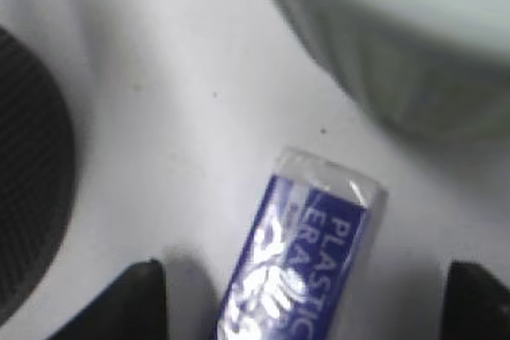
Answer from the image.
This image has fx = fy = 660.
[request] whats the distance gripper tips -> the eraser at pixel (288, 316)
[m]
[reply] 0.004 m from the fingertips.
